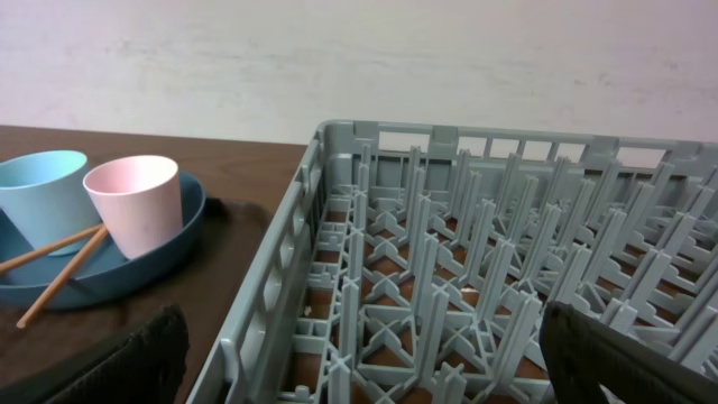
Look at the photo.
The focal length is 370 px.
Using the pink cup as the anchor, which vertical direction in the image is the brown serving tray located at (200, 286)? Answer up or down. down
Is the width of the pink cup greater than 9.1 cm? no
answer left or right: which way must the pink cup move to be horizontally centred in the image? right
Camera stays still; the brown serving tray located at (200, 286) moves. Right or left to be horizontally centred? right
